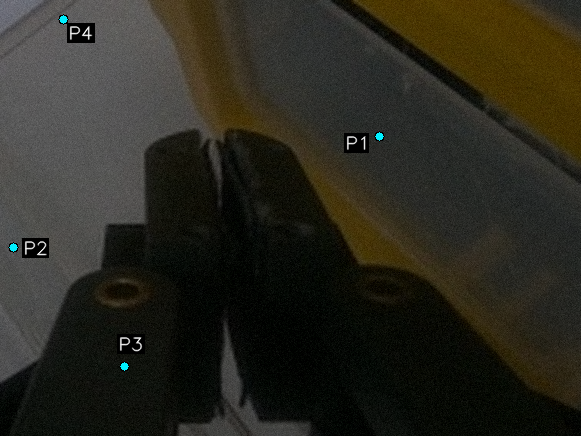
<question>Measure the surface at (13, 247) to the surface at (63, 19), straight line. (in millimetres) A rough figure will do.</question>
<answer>53</answer>
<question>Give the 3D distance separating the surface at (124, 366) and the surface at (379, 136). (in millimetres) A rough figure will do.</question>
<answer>103</answer>
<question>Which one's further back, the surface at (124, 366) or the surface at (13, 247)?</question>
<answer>surface at (13, 247)</answer>
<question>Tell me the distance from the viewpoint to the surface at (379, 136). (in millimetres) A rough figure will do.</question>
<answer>154</answer>
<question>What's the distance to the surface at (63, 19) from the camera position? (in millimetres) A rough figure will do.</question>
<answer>133</answer>
